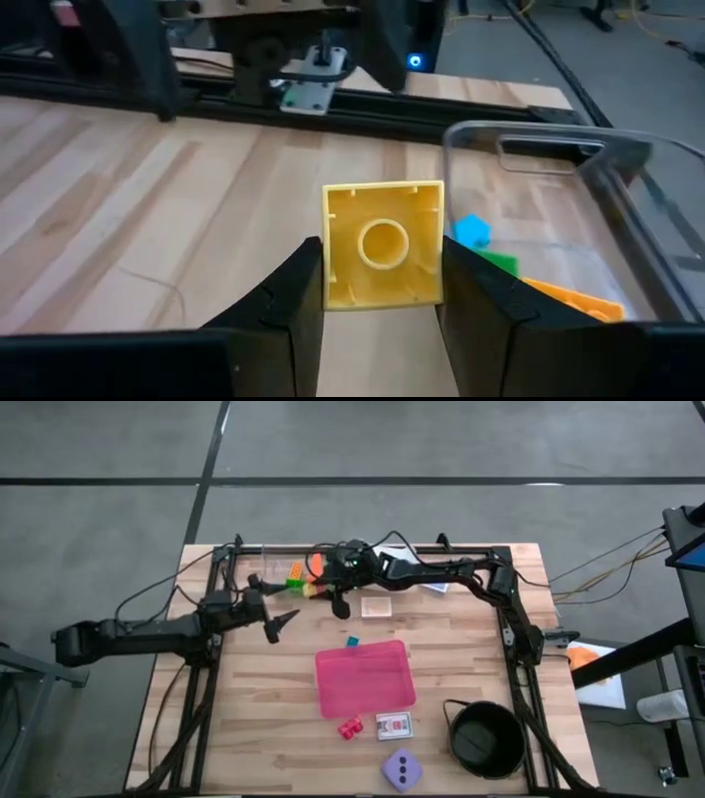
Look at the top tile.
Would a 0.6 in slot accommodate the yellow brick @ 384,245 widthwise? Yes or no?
no
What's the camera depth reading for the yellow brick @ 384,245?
about 3.6 in
